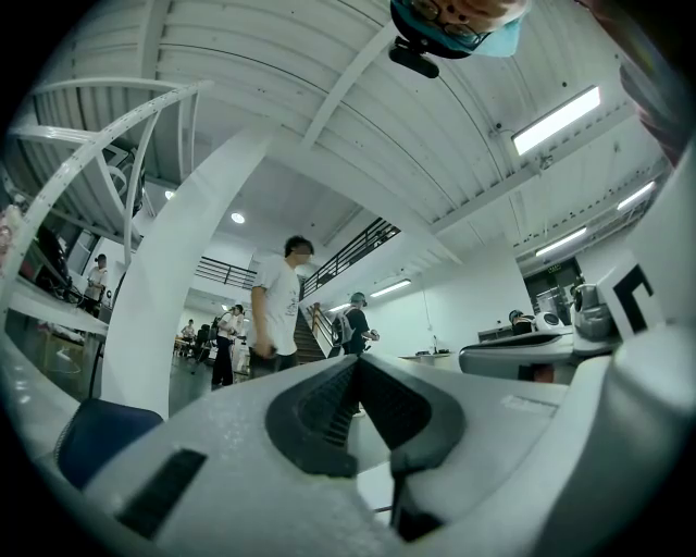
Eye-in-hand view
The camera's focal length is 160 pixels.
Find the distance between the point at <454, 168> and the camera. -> 1.499 m
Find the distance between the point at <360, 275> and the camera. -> 3.630 m
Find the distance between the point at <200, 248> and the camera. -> 0.696 m
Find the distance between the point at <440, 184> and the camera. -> 1.720 m
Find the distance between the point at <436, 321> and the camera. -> 3.103 m
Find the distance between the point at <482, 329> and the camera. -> 2.352 m
